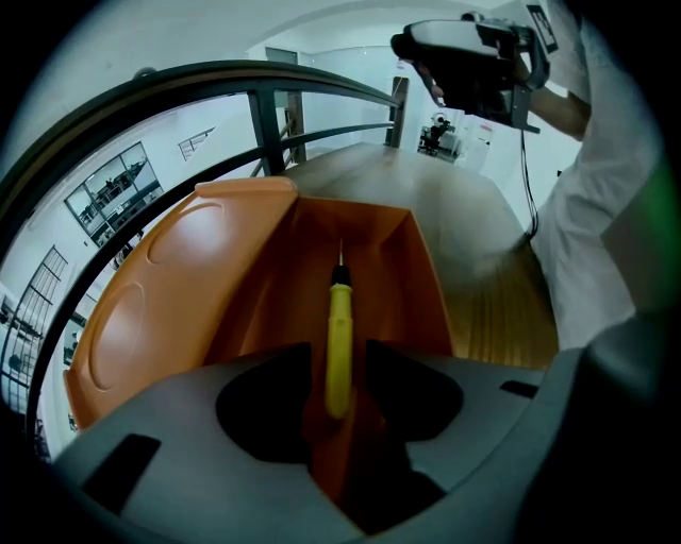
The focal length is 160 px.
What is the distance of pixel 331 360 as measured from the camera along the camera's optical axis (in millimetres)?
94

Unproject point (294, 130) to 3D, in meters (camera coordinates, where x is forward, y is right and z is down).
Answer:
(1.695, -0.599, -1.825)

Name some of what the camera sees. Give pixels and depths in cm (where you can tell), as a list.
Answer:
- yellow screwdriver (338, 329): 10.3 cm
- orange box (262, 286)

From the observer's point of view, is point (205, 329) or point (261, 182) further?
point (261, 182)

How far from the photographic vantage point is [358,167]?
1.231 feet

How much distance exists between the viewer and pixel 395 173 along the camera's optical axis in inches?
13.96

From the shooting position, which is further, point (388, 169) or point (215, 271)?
point (388, 169)

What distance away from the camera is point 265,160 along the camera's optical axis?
0.368 meters

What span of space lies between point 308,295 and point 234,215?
0.097 meters

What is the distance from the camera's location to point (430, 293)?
0.329 feet

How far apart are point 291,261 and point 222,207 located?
0.087 m

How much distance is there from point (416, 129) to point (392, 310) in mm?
3789

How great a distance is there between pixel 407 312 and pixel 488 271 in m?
0.150

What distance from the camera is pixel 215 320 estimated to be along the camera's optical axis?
0.232 feet

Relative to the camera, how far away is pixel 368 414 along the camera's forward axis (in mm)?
103

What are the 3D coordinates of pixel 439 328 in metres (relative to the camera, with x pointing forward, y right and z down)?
(0.083, 0.060, 0.037)

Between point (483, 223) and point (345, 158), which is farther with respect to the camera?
point (345, 158)

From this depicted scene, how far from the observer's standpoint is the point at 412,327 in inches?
4.67
